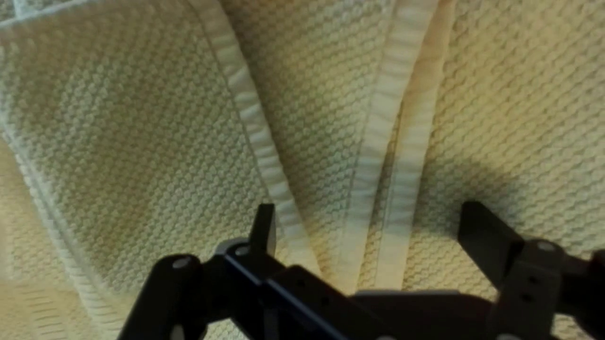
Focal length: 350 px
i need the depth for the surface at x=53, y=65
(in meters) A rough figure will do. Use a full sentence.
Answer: The distance from the camera to the surface at x=53, y=65 is 0.15 meters.
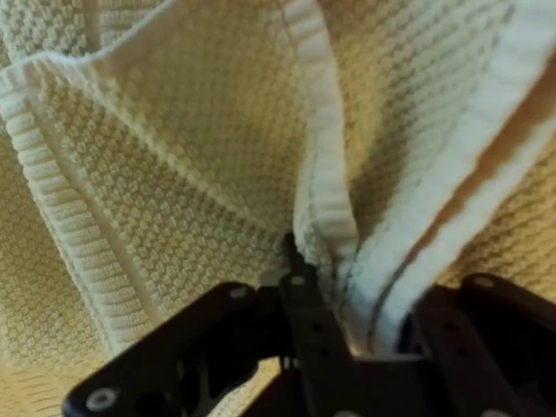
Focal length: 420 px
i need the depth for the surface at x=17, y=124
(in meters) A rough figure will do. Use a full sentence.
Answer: The distance from the camera to the surface at x=17, y=124 is 0.14 meters.
